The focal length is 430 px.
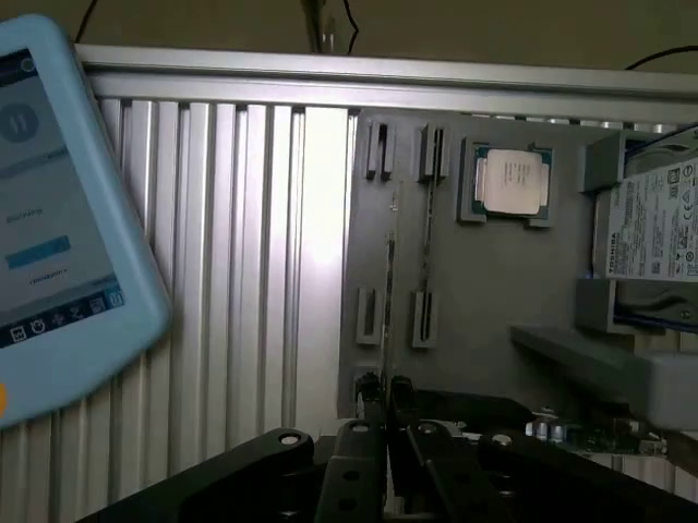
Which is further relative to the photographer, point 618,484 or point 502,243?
point 502,243

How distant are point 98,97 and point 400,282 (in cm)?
24.6

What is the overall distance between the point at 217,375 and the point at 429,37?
1.15 meters

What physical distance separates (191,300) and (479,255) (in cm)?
20.1

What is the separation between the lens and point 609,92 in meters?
0.31

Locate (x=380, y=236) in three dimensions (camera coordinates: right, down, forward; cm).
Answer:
(2.2, -2.0, 29.4)

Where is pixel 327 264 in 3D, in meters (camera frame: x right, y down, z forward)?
(-0.014, -0.002, 0.299)

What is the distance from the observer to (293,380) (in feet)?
0.98

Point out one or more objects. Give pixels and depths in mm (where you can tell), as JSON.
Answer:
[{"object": "ram", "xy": [389, 256]}, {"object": "processor", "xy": [509, 181], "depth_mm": 282}]

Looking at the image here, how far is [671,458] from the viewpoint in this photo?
0.22 metres

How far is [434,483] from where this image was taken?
83 mm

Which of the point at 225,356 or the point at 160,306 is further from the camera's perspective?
the point at 225,356

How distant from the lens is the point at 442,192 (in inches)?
11.61

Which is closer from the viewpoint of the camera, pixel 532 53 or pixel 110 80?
pixel 110 80

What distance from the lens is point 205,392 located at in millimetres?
298

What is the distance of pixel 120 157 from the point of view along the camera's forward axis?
295 millimetres

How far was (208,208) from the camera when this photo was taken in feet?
0.98

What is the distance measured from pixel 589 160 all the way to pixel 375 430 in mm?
268
